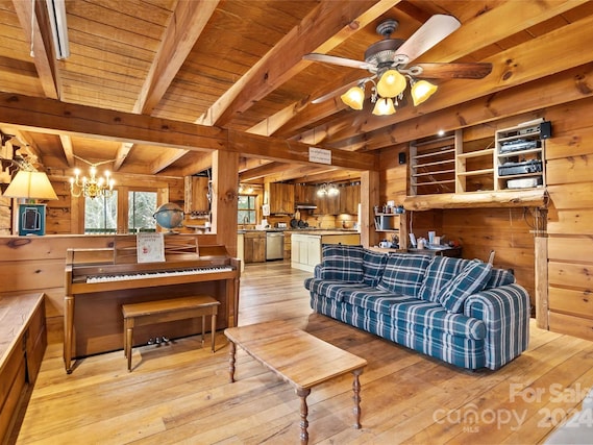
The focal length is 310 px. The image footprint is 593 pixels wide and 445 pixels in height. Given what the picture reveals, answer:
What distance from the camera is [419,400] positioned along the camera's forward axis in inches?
83.6

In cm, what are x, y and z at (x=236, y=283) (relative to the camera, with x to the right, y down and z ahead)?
(-63, 63, 317)

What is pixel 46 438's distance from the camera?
1.64m

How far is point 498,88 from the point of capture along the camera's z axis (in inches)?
110

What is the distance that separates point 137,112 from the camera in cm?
321

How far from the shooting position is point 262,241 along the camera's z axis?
8085 millimetres

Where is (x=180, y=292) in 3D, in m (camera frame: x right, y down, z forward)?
(-1.18, 0.71, 3.10)

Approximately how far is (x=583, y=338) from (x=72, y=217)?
8189 mm

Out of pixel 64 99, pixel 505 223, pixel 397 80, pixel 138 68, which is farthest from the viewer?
pixel 505 223

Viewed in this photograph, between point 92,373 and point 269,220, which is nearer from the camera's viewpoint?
point 92,373

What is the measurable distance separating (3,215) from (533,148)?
237 inches

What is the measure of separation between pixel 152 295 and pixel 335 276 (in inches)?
83.0

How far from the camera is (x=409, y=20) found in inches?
83.5

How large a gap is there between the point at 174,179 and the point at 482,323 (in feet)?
21.9

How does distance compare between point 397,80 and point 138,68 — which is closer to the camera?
point 397,80

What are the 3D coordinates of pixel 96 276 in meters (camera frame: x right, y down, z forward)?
(-1.66, 0.45, 2.49)

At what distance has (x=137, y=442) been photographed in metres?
1.64

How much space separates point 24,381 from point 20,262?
1054mm

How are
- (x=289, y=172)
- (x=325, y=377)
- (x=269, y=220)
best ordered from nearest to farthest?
(x=325, y=377) < (x=289, y=172) < (x=269, y=220)

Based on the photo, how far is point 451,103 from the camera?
3175mm

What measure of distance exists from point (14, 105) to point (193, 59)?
5.30ft

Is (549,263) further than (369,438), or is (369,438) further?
(549,263)

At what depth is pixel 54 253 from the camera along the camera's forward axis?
2.73 metres
